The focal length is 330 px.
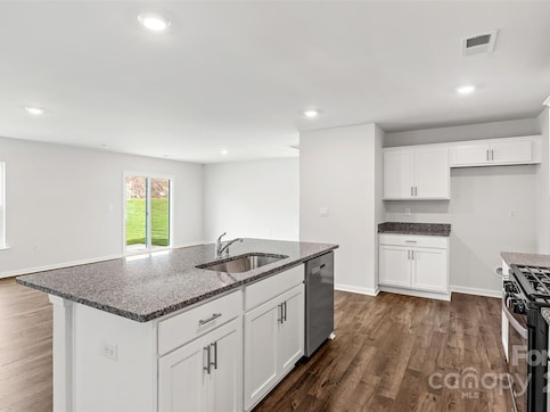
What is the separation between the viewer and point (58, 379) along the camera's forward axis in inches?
68.5

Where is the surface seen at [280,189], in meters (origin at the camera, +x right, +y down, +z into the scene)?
(0.13, -0.41, 8.26)

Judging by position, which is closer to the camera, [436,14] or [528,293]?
[528,293]

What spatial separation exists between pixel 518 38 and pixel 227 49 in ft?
6.41

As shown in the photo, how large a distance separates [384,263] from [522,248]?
1766 mm

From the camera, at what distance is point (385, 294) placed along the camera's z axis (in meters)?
4.78

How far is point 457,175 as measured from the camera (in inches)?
192

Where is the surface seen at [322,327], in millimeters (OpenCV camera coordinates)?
(427, 1089, 3004)

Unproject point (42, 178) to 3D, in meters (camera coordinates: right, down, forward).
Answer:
(-4.26, -0.51, 5.97)

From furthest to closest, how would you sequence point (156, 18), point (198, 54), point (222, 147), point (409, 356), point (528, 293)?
point (222, 147) → point (409, 356) → point (198, 54) → point (156, 18) → point (528, 293)

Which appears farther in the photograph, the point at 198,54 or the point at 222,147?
the point at 222,147

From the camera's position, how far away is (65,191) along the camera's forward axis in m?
6.32

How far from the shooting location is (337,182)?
16.0 feet

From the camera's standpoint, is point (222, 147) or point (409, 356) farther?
point (222, 147)

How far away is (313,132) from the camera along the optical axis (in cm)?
506

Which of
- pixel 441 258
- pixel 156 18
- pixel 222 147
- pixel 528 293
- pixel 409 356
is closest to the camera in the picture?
pixel 528 293

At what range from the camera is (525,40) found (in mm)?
2289

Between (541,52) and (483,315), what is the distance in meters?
2.80

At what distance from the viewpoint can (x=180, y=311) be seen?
152 cm

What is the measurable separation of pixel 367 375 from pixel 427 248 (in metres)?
2.46

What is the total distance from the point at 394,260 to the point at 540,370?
3.37 metres

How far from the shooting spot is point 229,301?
184 centimetres

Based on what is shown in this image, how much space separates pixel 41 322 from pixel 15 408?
1.63 metres
